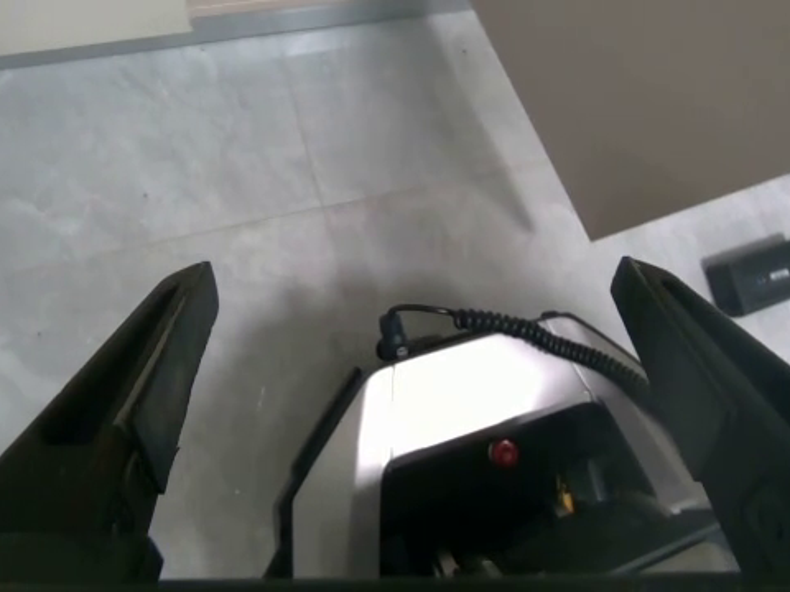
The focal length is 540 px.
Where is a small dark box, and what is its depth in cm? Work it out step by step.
Location: (754, 280)
Endpoints: (758, 250), (775, 303)
Span in pixels = sqrt((775 - 758)^2 + (303 - 250)^2) = 56 px
Actual span ≈ 9.4 cm
Depth = focal length * actual span / span in pixels = 540 * 9.4 / 56 = 90.6 cm
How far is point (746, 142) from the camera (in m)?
0.495
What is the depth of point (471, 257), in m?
0.833
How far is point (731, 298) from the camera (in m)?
0.908
